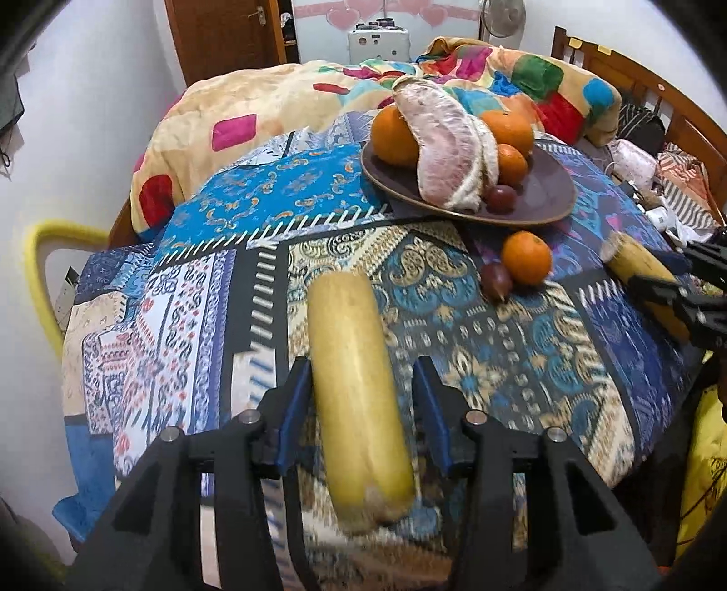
nearer the camera? the spot at (357,59) or the spot at (186,190)
Answer:
spot at (186,190)
distance the spot at (150,158) and the spot at (572,400)
I need it in cm. Leave out the unit.
Answer:
74.1
Check whether the spot at (572,400) lies at a greater depth than the spot at (433,180).
Answer:
no
